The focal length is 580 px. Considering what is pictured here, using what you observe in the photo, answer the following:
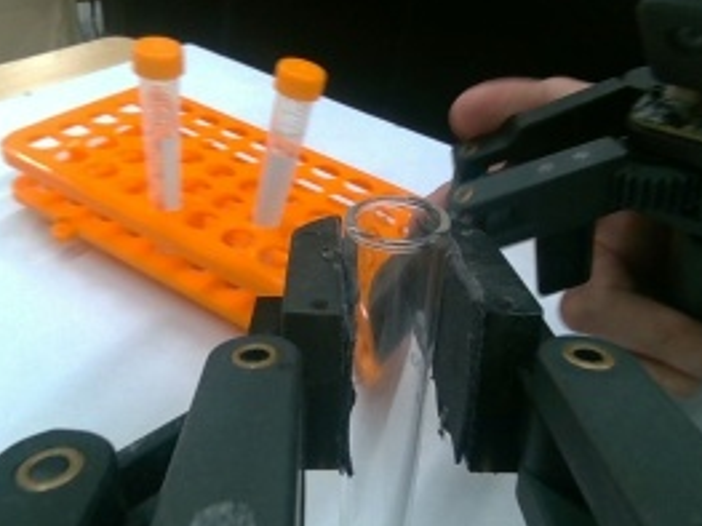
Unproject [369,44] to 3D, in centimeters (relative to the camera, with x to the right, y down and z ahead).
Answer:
(3.7, -44.3, 117.2)

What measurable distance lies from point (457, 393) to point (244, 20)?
1.388m

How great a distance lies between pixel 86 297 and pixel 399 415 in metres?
0.249

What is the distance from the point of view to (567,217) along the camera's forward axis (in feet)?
0.544

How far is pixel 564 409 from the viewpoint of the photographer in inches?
2.62

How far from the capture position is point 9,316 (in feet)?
0.910

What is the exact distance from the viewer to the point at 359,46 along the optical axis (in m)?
1.188

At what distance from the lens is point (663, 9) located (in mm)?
145

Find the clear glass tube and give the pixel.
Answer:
[388, 380]

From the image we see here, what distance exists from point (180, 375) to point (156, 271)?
0.195 feet

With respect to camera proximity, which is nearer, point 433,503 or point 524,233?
point 524,233

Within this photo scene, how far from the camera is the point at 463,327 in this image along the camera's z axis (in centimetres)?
8.4

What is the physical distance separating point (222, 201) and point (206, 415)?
256mm

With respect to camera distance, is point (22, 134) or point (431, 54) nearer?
point (22, 134)

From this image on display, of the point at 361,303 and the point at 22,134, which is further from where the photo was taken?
the point at 22,134

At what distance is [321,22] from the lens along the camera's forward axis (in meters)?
1.211

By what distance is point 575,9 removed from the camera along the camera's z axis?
946 millimetres

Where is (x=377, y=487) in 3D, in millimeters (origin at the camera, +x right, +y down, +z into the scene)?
(5, 39, 102)
